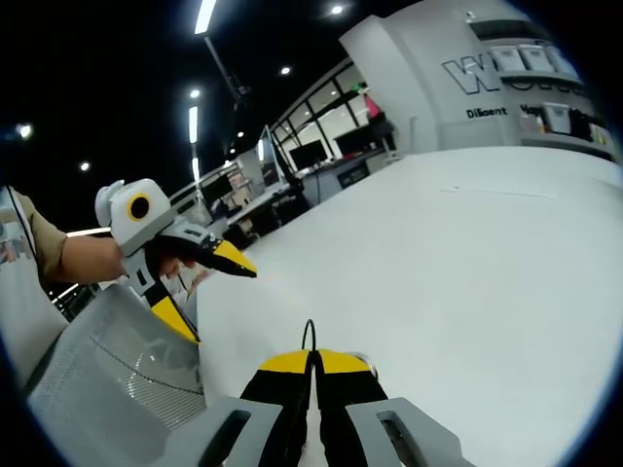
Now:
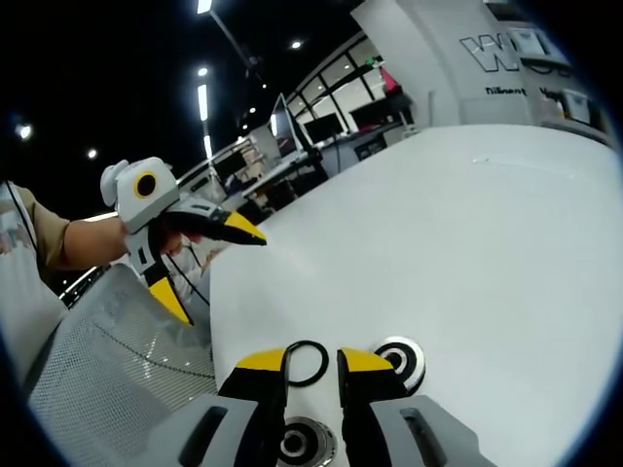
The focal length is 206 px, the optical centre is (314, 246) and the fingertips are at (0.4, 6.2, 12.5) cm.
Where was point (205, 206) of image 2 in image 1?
[198, 232]
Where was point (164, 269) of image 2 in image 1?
[164, 289]
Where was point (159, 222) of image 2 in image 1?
[154, 245]
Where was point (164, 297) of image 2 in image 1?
[168, 316]
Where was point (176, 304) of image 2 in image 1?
[181, 322]
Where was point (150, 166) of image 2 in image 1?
[143, 189]
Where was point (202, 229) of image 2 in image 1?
[196, 256]
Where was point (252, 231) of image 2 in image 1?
[241, 262]
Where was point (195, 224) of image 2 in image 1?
[189, 254]
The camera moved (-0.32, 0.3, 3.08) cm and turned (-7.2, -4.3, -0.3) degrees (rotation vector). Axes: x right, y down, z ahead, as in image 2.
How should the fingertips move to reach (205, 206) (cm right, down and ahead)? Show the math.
Match in image 1: (198, 232)
Lens distortion: too large to triangulate
Depth ≈ 20.7 cm
Right of the camera ≈ -12.3 cm
Down from the camera ≈ -4.5 cm
Offset = (right, down, depth) − fingertips = (-12.3, -4.5, 20.7) − (0.4, 6.2, 12.5) = (-12.7, -10.7, 8.2) cm
Between the fingers? no
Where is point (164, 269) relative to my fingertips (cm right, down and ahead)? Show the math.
Match in image 1: (164, 289)
Lens distortion: too large to triangulate
Depth ≈ 14.9 cm
Right of the camera ≈ -13.5 cm
Down from the camera ≈ 2.0 cm
Offset = (right, down, depth) − fingertips = (-13.5, 2.0, 14.9) − (0.4, 6.2, 12.5) = (-13.9, -4.2, 2.4) cm
Between the fingers? no
